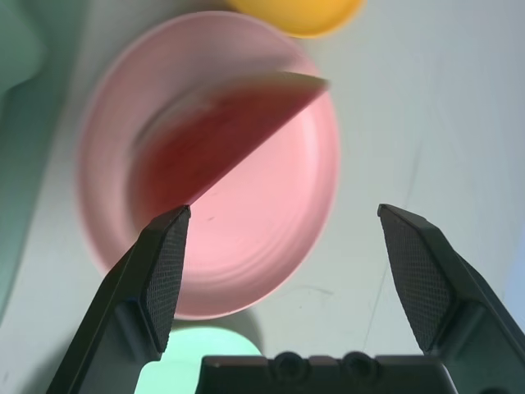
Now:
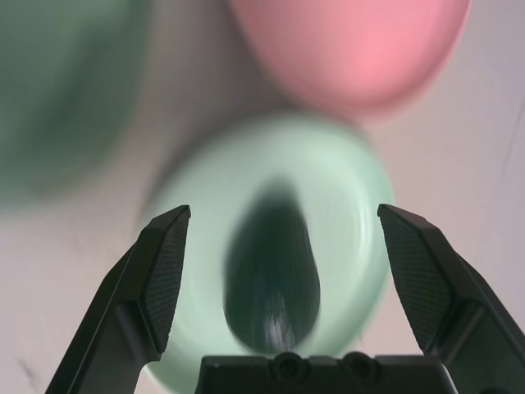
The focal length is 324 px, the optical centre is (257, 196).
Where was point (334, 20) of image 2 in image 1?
[204, 235]
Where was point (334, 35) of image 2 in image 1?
[204, 247]
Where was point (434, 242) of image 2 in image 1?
on the gripper
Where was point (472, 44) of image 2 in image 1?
[334, 224]
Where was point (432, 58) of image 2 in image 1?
[293, 252]
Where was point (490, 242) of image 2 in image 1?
hidden
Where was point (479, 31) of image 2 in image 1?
[339, 214]
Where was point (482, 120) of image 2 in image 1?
[347, 277]
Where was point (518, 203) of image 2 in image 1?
[382, 332]
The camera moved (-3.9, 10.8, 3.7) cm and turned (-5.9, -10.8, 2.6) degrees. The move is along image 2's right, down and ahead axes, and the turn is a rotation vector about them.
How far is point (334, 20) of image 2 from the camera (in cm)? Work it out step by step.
Same point in image 1: (204, 235)
Lens distortion: small
Without the rotation = (204, 235) rotated by (5.9, 10.8, -2.6) degrees = (267, 202)
Shift in y = 202 - 20 = 182 px
Pixels from centre = 202 - 196 = 6 px
Depth = (focal length * move down - pixels from centre * move ahead) / shift = (324 * 10.8 - 6 * 3.7) / 182 = (3499.2 - 22.2) / 182 = 3477 / 182 = 19.1 cm
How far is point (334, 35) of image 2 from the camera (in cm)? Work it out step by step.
Same point in image 1: (204, 247)
Lens distortion: small
Without the rotation = (204, 247) rotated by (5.9, 10.8, -2.6) degrees = (267, 214)
Shift in y = 214 - 35 = 179 px
Pixels from centre = 214 - 196 = 18 px
Depth = (focal length * move down - pixels from centre * move ahead) / shift = (324 * 10.8 - 18 * 3.7) / 179 = (3499.2 - 66.6) / 179 = 3432.6 / 179 = 19.2 cm
